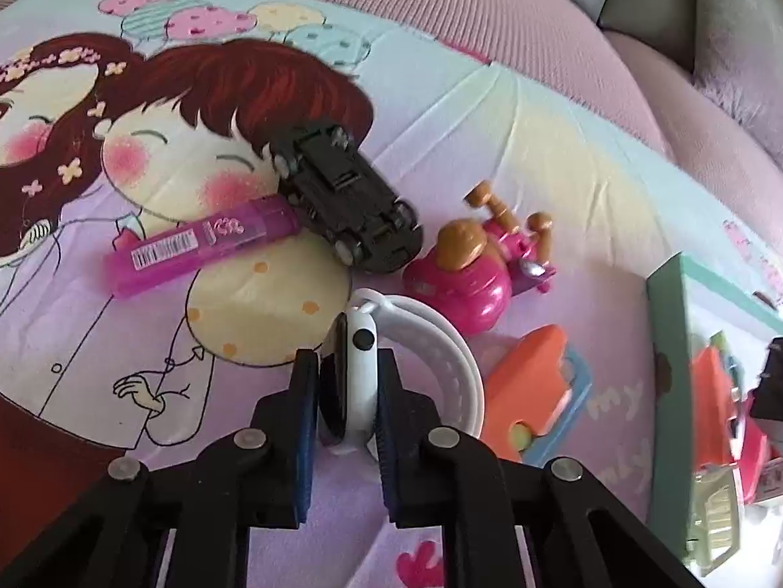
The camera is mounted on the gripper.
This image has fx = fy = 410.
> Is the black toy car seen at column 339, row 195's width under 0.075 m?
yes
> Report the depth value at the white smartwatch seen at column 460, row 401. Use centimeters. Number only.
11.8
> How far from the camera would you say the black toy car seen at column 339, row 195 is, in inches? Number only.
6.2
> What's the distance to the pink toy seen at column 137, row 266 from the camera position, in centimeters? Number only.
14.0
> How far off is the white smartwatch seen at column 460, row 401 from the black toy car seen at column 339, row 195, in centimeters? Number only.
8.8
